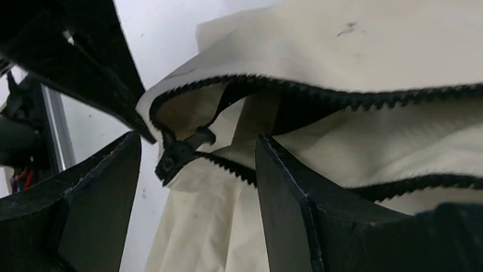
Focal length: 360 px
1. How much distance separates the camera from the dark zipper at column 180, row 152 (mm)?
185 millimeters
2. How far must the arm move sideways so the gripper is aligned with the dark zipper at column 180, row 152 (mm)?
10 millimeters left
